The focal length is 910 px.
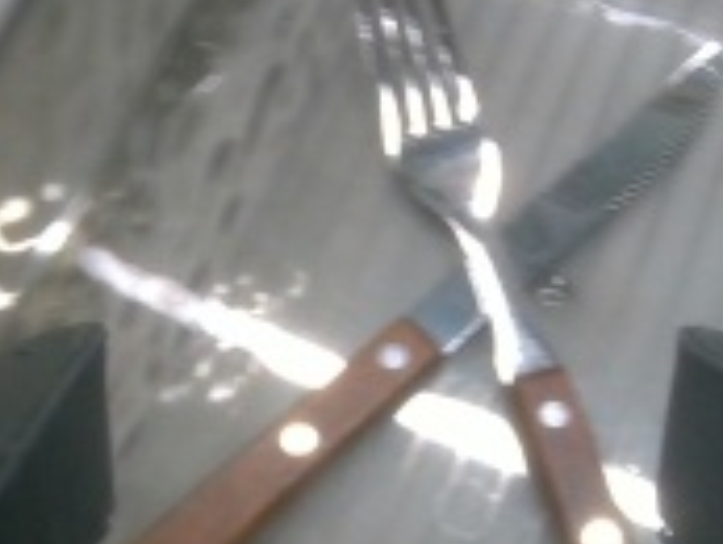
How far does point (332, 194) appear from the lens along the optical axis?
228 millimetres

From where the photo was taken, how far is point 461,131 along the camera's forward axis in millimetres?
232

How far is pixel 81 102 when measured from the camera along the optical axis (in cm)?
19.1

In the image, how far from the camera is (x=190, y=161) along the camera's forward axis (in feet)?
0.59

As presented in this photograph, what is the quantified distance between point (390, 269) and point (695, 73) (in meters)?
0.09

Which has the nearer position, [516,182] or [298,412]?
[298,412]

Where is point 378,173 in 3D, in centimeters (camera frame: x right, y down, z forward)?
(0.4, -2.4, 22.9)

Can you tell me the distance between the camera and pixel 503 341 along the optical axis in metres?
0.21

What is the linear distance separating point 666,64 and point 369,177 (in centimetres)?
8.0

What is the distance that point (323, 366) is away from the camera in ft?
0.69

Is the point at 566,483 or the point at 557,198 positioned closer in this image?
the point at 566,483

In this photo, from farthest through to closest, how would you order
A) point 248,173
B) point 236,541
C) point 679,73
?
point 679,73
point 248,173
point 236,541

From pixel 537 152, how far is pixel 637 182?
0.082 ft

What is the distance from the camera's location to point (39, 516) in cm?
7.6

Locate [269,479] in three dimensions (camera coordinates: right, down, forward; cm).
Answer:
(-2.0, 4.5, 19.6)

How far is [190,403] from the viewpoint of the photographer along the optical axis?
0.21 metres

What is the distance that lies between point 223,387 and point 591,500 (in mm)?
86

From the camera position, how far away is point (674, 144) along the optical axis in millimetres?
229

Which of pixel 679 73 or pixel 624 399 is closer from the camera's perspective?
pixel 624 399

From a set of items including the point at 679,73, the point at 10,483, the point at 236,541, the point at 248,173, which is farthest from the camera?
the point at 679,73

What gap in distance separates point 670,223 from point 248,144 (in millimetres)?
101

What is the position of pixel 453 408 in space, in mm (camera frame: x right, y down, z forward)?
(21, 31, 207)

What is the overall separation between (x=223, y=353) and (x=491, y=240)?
0.07m
